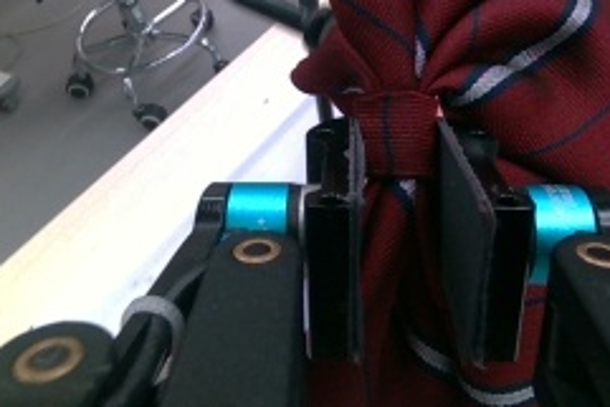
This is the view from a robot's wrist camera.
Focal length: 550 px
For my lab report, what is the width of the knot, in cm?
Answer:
1.3 cm
